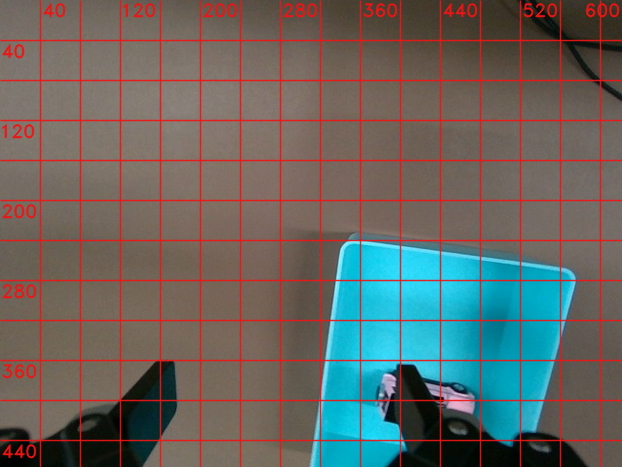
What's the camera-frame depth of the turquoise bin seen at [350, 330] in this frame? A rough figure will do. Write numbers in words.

Fifty-one centimetres.

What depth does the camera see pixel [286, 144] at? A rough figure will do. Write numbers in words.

Forty-eight centimetres.

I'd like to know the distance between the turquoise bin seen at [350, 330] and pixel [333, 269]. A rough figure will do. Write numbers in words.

Nine centimetres.

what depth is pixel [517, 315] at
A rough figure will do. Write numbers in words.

Forty-six centimetres.

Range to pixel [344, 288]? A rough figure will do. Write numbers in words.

Fifty centimetres.

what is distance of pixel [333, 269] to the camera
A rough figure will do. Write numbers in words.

Fifty centimetres.

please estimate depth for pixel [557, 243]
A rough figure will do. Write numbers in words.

Forty-seven centimetres.

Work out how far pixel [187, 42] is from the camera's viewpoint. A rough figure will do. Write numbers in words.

Forty-six centimetres.

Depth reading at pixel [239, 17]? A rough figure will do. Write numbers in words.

Forty-five centimetres.

